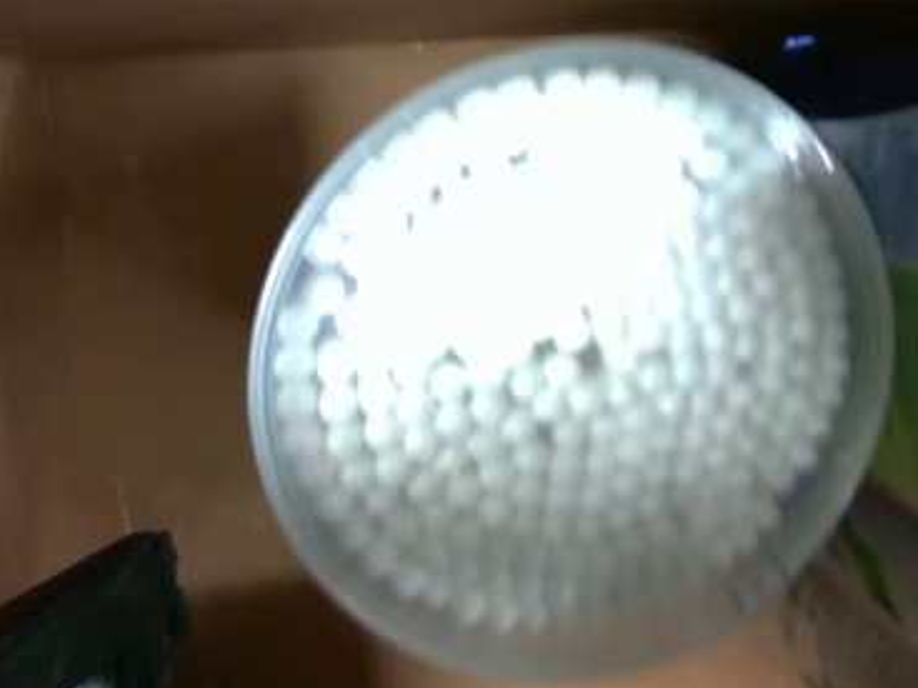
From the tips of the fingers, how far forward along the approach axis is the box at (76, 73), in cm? Something like 7.9 centimeters.
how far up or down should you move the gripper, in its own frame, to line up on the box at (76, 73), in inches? The gripper should go 1.7 inches up.
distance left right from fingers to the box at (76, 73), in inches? Around 3.5 inches to the left.
